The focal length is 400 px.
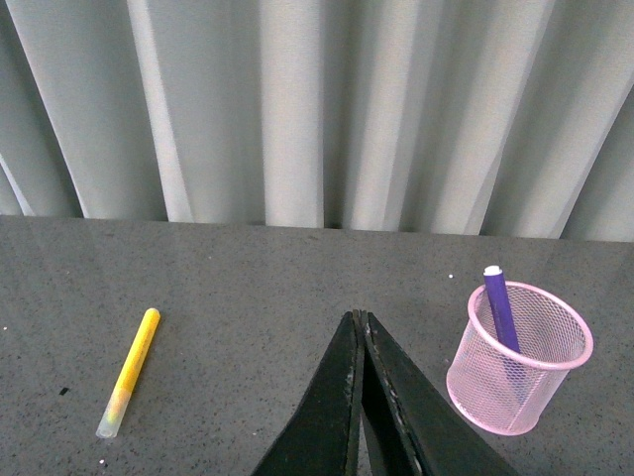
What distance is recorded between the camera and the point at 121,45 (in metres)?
0.48

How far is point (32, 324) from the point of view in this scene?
40.7 centimetres

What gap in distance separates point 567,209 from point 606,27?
0.771 ft

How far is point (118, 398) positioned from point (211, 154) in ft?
1.07

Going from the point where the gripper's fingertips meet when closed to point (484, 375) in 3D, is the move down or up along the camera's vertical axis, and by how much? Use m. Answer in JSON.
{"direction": "down", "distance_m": 0.080}

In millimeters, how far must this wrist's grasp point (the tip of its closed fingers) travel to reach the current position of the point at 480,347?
236

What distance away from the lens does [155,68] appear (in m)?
0.46

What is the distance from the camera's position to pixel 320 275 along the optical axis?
1.630 ft

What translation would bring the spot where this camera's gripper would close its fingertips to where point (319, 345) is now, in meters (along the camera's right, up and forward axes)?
(-0.006, -0.081, 0.296)

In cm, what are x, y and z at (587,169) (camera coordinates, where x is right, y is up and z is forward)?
(36.3, 10.0, 52.4)

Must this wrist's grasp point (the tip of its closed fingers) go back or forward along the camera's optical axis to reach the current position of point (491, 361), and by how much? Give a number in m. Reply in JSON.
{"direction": "forward", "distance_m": 0.191}

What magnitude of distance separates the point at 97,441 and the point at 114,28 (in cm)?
44.9

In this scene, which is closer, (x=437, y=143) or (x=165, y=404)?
(x=165, y=404)

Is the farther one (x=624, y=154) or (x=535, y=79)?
(x=624, y=154)

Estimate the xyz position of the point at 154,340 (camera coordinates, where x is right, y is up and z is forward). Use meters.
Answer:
(-0.163, -0.097, 0.394)

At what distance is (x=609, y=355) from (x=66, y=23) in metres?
0.69

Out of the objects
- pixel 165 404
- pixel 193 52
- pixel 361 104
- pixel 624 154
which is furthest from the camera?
pixel 624 154

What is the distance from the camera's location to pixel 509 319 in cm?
31.4

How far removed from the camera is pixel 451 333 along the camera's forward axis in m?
0.42

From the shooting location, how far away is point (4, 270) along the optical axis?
0.48 metres

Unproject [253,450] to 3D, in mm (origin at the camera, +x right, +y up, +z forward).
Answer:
(-49, -161, 305)

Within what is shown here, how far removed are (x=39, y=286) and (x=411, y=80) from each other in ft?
1.64

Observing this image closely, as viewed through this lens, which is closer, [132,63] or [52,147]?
[132,63]

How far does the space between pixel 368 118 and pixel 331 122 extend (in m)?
0.05

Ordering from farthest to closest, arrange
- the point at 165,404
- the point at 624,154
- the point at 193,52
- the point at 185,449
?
the point at 624,154, the point at 193,52, the point at 165,404, the point at 185,449

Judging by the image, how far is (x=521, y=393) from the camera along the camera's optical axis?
0.29 meters

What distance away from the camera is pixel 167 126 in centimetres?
49.7
